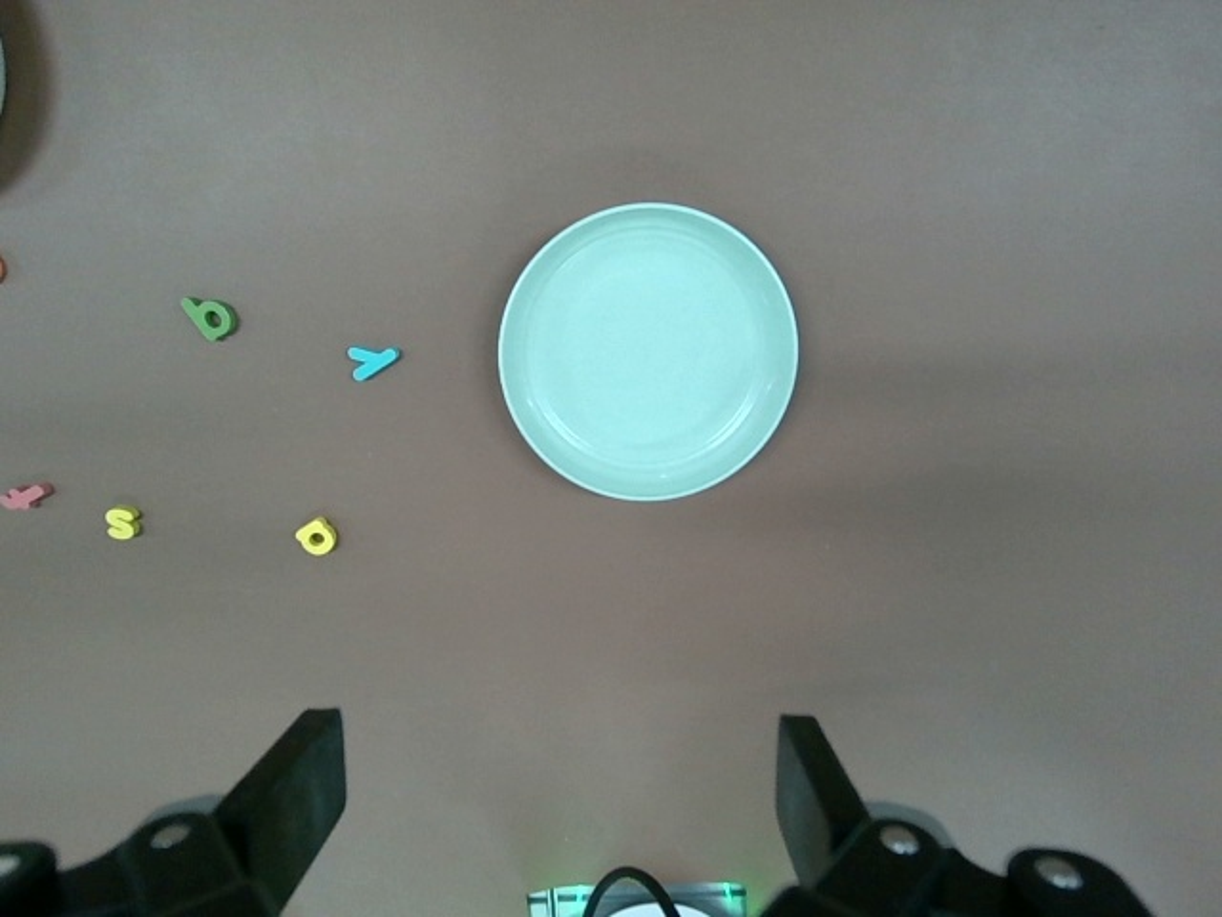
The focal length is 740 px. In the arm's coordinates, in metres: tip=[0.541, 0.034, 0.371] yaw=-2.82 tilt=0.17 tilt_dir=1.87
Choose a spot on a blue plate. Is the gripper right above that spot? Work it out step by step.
Blue plate: pixel (652, 333)
Where the gripper would land: (596, 398)
Error right in the picture ≈ 0.039 m
Error up in the picture ≈ 0.045 m
Picture right, in the arm's axes = (cos(yaw), sin(yaw)) = (cos(-2.82), sin(-2.82)) = (-0.949, -0.316)
Picture up, in the arm's axes = (-sin(yaw), cos(yaw)) = (0.316, -0.949)
Move = error right × picture right + error up × picture up = 0.039 × (-0.949, -0.316) + 0.045 × (0.316, -0.949) = (-0.023, -0.055) m
New position = tip + move = (0.541, 0.034) + (-0.023, -0.055) = (0.518, -0.021) m
Distance to move = √((-0.023)² + (-0.055)²) = 0.060 m
Lined up (within 0.02 m)? 0.060 ≥ 0.02, so no
